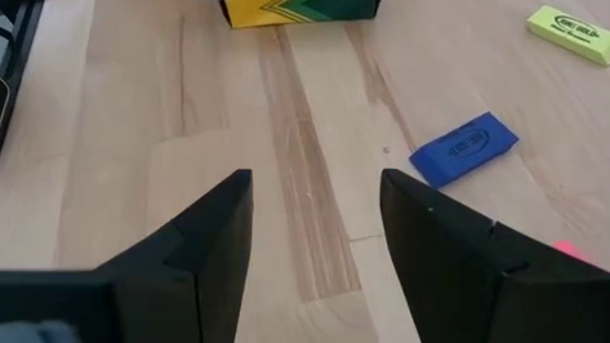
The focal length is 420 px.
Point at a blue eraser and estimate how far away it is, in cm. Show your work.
Position in the image: (463, 148)
Endpoints: (454, 130), (473, 167)
Apparent size = sqrt((473 - 454)^2 + (167 - 130)^2) = 42 px
Real size: about 2.1 cm
Depth = focal length * real size / apparent size = 420 * 2.1 / 42 = 21.0 cm
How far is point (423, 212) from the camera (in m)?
0.081
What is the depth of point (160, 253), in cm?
6.3
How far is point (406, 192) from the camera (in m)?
0.089
